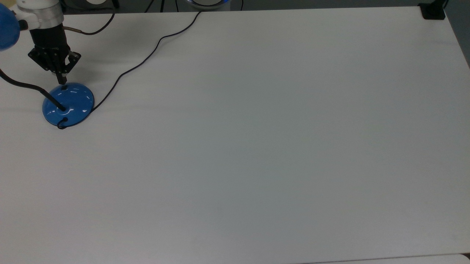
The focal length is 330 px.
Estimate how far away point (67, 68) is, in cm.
85.3
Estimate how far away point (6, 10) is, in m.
0.72
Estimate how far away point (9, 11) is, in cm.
72.2
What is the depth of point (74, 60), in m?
0.83
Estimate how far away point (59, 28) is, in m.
0.79
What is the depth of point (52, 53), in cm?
82.2
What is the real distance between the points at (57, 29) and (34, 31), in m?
0.05
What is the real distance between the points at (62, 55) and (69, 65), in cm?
3.1
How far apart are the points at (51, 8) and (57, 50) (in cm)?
12.0
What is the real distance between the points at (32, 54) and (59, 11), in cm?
15.4
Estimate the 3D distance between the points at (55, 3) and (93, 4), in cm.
10.5
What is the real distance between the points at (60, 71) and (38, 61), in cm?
5.5
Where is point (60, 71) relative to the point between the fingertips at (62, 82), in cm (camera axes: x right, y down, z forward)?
1.5, -2.2, -4.1
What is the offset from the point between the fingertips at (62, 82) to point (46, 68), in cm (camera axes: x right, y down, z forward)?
-1.9, -2.8, -4.6
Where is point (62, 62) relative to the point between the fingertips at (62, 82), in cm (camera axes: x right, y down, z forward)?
2.4, -4.5, -4.7
